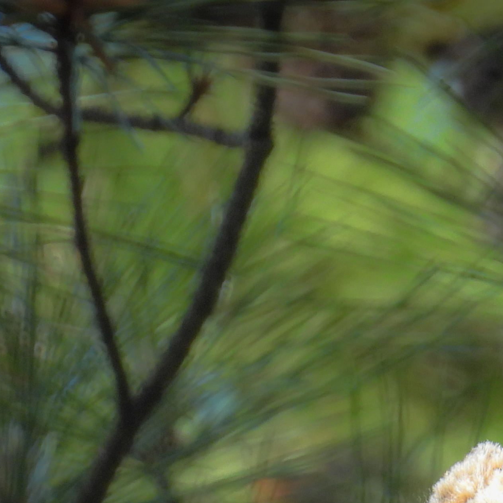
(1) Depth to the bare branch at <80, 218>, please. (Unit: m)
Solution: 0.818
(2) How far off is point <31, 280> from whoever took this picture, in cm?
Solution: 98.8
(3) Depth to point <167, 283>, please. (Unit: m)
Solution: 1.026
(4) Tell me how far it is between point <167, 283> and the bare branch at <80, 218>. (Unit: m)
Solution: 0.208
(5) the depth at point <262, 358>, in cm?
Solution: 103.3
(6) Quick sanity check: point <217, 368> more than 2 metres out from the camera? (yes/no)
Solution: No
